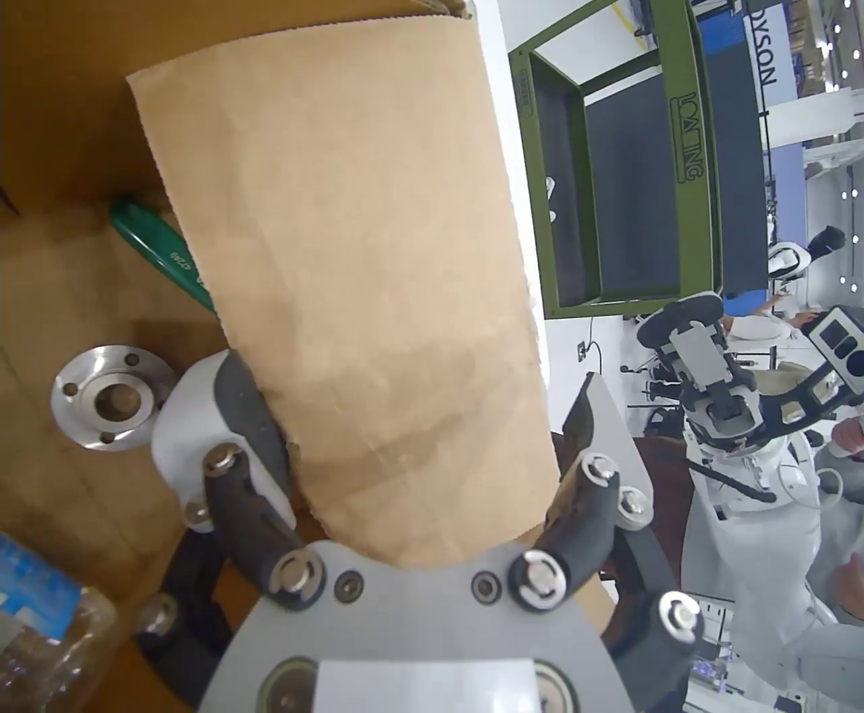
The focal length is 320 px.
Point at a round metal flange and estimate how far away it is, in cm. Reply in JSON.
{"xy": [109, 394], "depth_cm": 16.4}
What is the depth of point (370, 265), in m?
0.114
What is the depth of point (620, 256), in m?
1.109
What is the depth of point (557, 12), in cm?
181.7
